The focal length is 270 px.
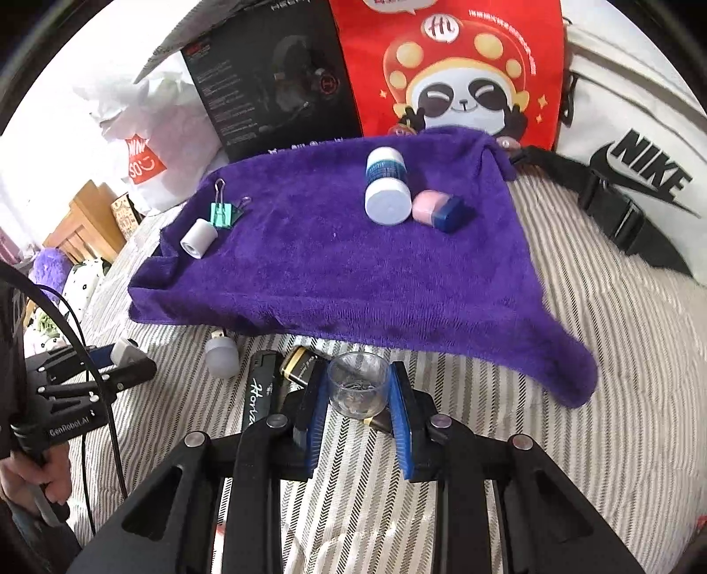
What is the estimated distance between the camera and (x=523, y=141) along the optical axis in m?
0.222

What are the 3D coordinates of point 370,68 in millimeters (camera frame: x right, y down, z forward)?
(12, -235, 201)

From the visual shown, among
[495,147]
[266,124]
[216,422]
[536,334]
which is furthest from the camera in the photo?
[266,124]

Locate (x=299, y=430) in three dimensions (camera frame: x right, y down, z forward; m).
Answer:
(-0.017, 0.037, 0.068)

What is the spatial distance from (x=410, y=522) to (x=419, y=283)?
0.472ft

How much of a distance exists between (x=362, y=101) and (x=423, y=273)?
21.1 centimetres

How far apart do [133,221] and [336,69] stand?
743 mm

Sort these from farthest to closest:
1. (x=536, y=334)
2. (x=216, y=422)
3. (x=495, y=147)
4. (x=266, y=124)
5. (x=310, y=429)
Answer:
(x=266, y=124) > (x=495, y=147) > (x=216, y=422) > (x=536, y=334) > (x=310, y=429)

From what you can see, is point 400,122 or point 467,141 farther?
point 400,122

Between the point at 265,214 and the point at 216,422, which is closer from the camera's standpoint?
the point at 216,422

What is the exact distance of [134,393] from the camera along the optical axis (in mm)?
174

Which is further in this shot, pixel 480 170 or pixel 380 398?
pixel 480 170

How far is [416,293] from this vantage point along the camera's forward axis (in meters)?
0.171

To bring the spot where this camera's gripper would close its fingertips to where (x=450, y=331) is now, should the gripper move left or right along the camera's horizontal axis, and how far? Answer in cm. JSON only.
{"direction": "right", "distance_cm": 4.3}

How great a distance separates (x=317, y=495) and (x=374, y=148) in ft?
0.970

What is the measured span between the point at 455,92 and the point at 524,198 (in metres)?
0.127

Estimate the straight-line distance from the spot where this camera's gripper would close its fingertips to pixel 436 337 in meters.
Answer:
0.042

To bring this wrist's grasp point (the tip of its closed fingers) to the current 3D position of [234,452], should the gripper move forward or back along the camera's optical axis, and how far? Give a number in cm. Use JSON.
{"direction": "back", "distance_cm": 6.6}

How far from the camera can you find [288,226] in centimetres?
23.7

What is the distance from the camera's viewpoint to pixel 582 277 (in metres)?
0.153

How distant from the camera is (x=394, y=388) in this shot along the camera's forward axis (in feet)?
0.315

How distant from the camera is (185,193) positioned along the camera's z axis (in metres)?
0.345

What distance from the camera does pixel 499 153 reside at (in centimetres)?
20.4

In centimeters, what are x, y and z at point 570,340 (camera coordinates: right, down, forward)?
(10.5, 2.0, 10.4)

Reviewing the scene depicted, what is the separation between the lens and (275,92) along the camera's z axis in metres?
0.247

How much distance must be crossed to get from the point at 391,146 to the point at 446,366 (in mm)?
218

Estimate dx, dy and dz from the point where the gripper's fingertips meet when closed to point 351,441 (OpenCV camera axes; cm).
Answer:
(-0.5, 4.0, 0.2)
